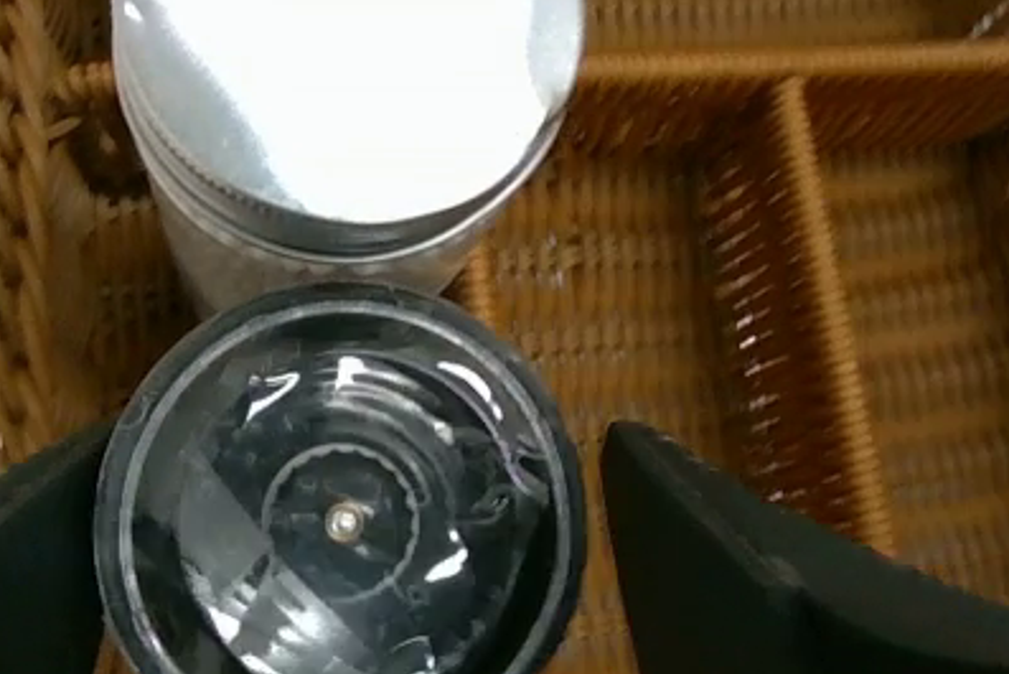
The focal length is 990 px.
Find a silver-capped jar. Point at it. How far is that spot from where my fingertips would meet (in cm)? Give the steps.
Where the fingertips would meet: pixel (363, 445), depth: about 14.9 cm
Silver-capped jar: pixel (349, 13), depth: about 11.9 cm
Forward = object depth - fingertip depth = 11.9 - 14.9 = -3.0 cm
Right of the fingertips: about -0.1 cm
Down from the fingertips: about -5.5 cm
Total distance = sqrt(forward^2 + right^2 + down^2) = sqrt((-3.0)^2 + (-0.1)^2 + (-5.5)^2) = 6.3 cm
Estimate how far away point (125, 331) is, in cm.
25.5
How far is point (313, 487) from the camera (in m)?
0.124
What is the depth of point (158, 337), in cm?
25.7
